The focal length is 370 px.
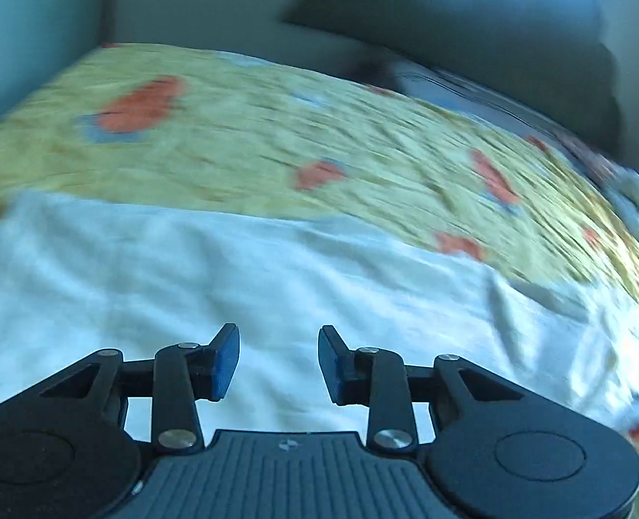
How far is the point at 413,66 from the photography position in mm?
1151

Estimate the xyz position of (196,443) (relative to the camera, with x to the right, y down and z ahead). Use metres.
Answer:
(-0.021, 0.033, 0.058)

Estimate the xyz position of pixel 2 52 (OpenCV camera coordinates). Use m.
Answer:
(-0.780, -0.518, 0.548)

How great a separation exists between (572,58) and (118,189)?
200.9 centimetres

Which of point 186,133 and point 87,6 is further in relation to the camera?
point 87,6

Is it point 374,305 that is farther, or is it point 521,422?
point 374,305

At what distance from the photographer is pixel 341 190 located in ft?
1.418

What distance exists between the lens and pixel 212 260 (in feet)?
0.913

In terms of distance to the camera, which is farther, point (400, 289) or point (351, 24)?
point (351, 24)

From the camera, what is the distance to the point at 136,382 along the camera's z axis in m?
0.086

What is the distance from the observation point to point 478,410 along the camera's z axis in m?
0.066

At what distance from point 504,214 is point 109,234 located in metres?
0.534

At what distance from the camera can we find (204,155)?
0.397 meters

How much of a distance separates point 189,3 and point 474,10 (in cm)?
115.8

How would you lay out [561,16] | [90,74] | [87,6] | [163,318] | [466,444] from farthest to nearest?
[561,16] > [87,6] > [90,74] > [163,318] > [466,444]

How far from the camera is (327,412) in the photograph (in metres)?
0.232

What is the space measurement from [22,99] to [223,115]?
78.4 centimetres

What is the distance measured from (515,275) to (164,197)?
417 mm

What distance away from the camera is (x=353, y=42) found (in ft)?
4.228

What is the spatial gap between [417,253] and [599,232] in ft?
1.970

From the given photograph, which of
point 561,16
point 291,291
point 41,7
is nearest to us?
point 291,291

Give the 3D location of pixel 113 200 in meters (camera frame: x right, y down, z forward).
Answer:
(-0.193, -0.055, 0.306)

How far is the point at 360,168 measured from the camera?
0.478 meters
